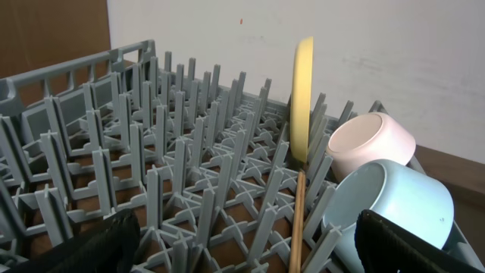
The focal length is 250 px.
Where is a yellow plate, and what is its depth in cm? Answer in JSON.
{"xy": [304, 56], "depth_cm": 28.9}
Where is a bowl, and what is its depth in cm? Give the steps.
Position in the image: (371, 139)
Edge pixels: (328, 153), (408, 133)
Size in pixels = √((408 - 328)² + (153 - 133)²) = 82 px
True size ≈ 10.5 cm
Distance = focal length · true size / size in pixels = 250 · 10.5 / 82 = 32.0 cm
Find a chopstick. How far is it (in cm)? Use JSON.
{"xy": [295, 258], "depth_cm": 24.0}
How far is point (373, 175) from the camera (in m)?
0.23
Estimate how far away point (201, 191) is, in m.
0.31
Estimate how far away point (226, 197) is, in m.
0.29
